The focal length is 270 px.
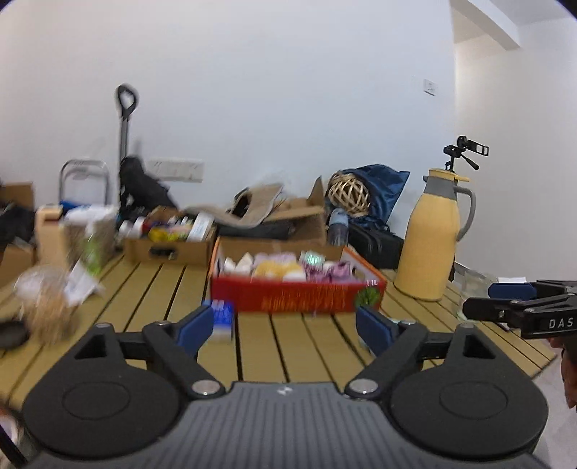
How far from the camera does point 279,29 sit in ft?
3.285

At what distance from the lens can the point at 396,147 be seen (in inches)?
50.68

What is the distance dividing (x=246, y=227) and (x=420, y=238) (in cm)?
46.0

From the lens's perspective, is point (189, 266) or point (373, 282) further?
point (189, 266)

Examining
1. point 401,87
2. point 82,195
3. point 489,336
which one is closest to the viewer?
point 489,336

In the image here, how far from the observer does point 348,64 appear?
1.117 m

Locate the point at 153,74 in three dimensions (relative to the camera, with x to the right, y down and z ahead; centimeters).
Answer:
(-60.4, -77.3, 94.9)

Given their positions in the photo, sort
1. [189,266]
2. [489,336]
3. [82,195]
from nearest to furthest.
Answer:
1. [489,336]
2. [189,266]
3. [82,195]

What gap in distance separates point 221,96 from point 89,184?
2.473ft

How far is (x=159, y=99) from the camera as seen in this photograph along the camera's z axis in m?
0.995

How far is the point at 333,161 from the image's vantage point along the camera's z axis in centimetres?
124.0

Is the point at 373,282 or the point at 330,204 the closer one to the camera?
the point at 373,282

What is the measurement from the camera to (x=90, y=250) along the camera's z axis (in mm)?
481

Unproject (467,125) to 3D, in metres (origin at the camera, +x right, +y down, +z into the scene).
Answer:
(1.879, -1.216, 2.121)

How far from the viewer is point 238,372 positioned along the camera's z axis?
0.319 m

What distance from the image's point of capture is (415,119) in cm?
126.7

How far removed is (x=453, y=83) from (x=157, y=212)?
5.938 ft

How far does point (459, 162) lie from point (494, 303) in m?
2.793

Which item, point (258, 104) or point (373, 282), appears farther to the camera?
point (258, 104)

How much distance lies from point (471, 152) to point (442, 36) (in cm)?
135.2

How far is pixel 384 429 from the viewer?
0.043 m

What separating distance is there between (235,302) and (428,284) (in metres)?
0.444

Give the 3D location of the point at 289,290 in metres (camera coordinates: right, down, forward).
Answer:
(0.007, 0.080, 0.451)
